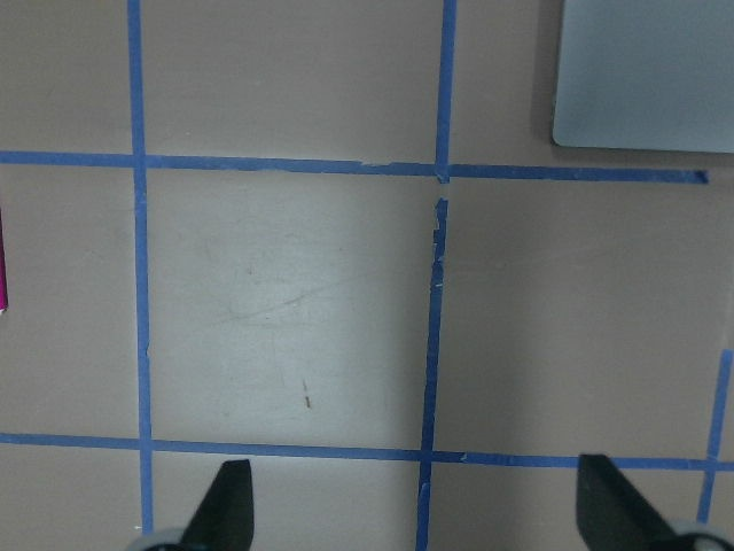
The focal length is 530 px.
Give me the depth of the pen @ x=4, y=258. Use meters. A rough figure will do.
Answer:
0.43 meters
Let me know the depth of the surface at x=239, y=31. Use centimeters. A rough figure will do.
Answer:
41 centimeters
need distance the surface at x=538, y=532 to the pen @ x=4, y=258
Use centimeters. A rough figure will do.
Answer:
51 centimeters
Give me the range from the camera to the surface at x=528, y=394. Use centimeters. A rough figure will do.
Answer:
45 centimeters
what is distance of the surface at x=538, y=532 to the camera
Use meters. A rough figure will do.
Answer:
0.47 meters
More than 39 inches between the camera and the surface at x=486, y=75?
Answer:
nope
